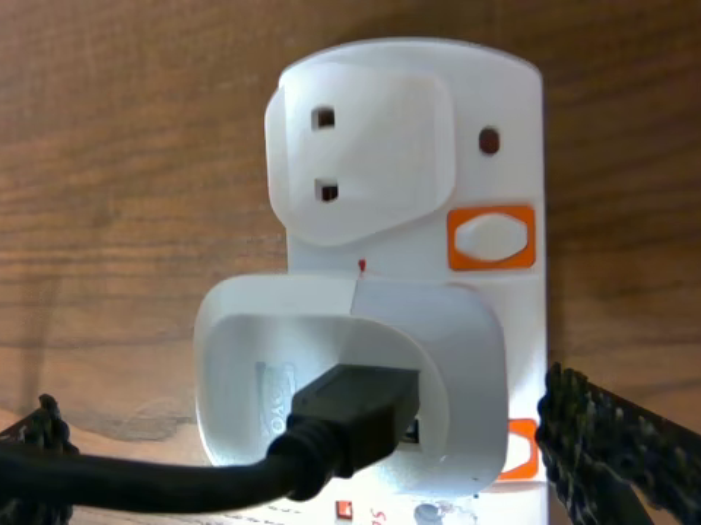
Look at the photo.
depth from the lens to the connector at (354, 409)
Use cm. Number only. 6.7
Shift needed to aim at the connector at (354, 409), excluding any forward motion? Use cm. 1.0 to the right, 2.4 up
